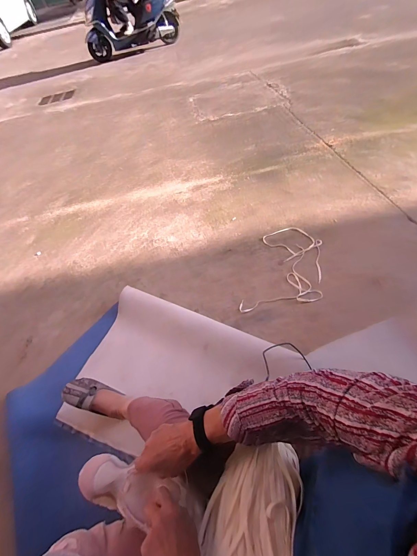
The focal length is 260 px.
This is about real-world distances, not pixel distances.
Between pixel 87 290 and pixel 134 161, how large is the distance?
1406mm

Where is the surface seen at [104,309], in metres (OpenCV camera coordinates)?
(-0.490, 0.146, 1.241)

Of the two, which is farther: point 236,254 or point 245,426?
point 236,254

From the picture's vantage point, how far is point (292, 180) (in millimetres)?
1707

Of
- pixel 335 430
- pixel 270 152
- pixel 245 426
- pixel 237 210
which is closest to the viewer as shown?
pixel 335 430

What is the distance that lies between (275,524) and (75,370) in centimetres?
88.0

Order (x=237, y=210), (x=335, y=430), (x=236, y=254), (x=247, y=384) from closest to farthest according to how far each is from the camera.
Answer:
(x=335, y=430)
(x=247, y=384)
(x=236, y=254)
(x=237, y=210)

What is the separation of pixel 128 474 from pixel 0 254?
1.77 meters

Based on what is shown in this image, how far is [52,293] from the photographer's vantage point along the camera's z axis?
137.5 cm

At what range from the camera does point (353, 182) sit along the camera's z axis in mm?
1660

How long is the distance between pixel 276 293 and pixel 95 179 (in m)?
1.82

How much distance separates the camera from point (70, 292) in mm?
1358

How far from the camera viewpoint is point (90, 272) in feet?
4.66

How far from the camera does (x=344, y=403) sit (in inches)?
10.81

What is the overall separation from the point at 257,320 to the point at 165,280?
0.51 meters

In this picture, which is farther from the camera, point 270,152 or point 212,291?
point 270,152

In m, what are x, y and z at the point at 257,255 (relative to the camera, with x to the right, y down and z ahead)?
(0.242, -0.112, 1.309)

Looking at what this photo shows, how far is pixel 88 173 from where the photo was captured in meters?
2.25

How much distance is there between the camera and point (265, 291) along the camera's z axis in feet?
3.73

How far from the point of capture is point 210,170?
2.02 meters

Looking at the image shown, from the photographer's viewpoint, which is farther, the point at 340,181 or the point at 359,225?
the point at 340,181

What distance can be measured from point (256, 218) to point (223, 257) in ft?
1.14

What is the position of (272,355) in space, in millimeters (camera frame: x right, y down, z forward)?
(209, 251, 854)
